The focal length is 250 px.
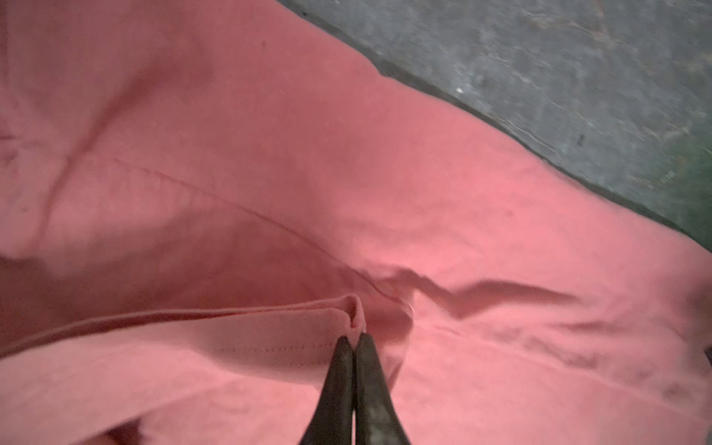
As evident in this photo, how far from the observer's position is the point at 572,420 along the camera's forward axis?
21.0 centimetres

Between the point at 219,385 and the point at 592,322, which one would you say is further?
the point at 592,322

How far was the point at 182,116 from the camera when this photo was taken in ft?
0.413

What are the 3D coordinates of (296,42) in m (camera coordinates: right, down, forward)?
(-0.032, -0.088, 0.137)

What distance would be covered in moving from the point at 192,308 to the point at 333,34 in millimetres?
161

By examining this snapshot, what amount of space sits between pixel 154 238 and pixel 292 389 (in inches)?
4.28

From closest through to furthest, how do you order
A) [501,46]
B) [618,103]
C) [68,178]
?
1. [68,178]
2. [501,46]
3. [618,103]

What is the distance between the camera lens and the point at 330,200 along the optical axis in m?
0.147

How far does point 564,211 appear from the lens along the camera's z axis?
7.54 inches

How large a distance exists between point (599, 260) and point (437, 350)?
0.154 metres

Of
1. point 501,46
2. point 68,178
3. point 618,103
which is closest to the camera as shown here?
point 68,178

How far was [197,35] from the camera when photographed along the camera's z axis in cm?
12.5

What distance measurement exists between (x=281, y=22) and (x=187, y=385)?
7.39 inches

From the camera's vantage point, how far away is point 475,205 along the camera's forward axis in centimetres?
17.0

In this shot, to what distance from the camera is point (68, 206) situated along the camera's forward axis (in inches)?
4.60

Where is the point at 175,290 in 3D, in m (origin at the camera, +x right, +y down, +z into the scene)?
(-0.093, 0.038, 0.129)

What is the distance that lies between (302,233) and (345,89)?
0.269ft

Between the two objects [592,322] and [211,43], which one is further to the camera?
[592,322]

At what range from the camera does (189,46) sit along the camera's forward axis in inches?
4.91

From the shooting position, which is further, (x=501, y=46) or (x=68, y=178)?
(x=501, y=46)

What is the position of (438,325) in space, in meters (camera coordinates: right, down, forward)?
(0.057, 0.072, 0.170)

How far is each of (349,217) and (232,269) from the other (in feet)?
0.230

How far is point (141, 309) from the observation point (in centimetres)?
12.6
